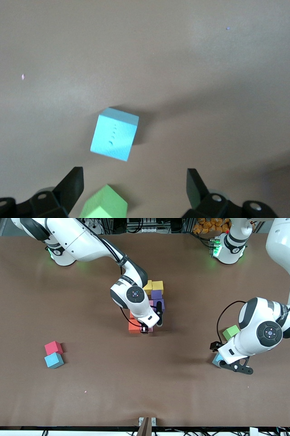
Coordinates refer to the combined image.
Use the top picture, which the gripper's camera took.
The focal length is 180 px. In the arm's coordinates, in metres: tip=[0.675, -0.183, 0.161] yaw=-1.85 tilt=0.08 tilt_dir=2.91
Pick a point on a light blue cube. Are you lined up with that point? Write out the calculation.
Light blue cube: pixel (114, 135)
Spot straight below the gripper: (140, 130)
Gap right in the picture ≈ -0.037 m
Gap up in the picture ≈ 0.010 m, after correcting for the viewing angle (in raw pixels, the point is below the landing spot)
Picture right, in the arm's axes = (cos(yaw), sin(yaw)) = (cos(-1.85), sin(-1.85)) = (-0.276, -0.961)
Picture up, in the arm's axes = (-sin(yaw), cos(yaw)) = (0.961, -0.276)
Move = gap right * picture right + gap up * picture up = -0.037 * (-0.276, -0.961) + 0.010 * (0.961, -0.276) = (0.020, 0.033) m
Target = tip + move = (0.675, -0.183) + (0.020, 0.033) = (0.695, -0.150) m
Length of the move = sqrt(0.020^2 + 0.033^2) = 0.039 m
Lined up (within 0.02 m)? 0.039 >= 0.02, so no
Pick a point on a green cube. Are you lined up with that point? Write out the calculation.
Green cube: pixel (105, 206)
Spot straight below the gripper: (140, 130)
Gap right in the picture ≈ -0.062 m
Gap up in the picture ≈ -0.123 m
Picture right, in the arm's axes = (cos(yaw), sin(yaw)) = (cos(-1.85), sin(-1.85)) = (-0.276, -0.961)
Picture up, in the arm's axes = (-sin(yaw), cos(yaw)) = (0.961, -0.276)
Move = gap right * picture right + gap up * picture up = -0.062 * (-0.276, -0.961) + (-0.123) * (0.961, -0.276) = (-0.101, 0.094) m
Target = tip + move = (0.675, -0.183) + (-0.101, 0.094) = (0.574, -0.089) m
Length of the move = sqrt((-0.101)^2 + 0.094^2) = 0.138 m
Lined up (within 0.02 m)? 0.138 >= 0.02, so no
